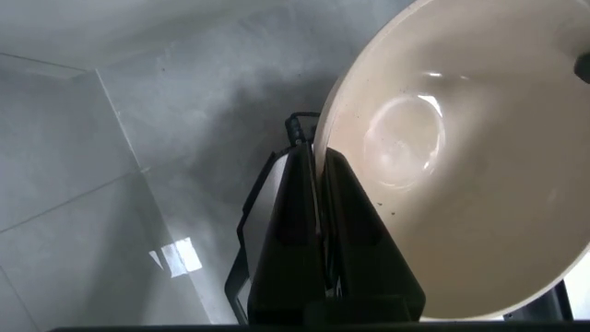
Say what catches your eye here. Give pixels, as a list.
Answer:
- bowl [461,158]

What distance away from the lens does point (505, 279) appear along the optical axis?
0.146m

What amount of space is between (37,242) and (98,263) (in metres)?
0.111

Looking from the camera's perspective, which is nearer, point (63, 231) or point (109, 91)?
point (63, 231)

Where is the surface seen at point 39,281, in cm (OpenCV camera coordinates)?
(-32.2, 14.1, 37.1)

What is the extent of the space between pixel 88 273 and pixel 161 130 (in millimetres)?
316

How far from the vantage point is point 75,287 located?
16.57 inches

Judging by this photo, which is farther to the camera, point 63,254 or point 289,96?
point 289,96

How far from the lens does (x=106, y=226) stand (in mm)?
517

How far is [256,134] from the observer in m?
0.675

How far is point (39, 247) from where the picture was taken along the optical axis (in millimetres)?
383

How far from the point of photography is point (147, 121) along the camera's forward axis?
64.3 centimetres

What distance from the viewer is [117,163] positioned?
23.57 inches

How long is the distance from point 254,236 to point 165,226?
32.4 centimetres

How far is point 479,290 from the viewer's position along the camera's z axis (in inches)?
5.73

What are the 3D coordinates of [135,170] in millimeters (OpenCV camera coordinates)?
(-351, 1, 652)

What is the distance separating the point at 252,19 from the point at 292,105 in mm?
190
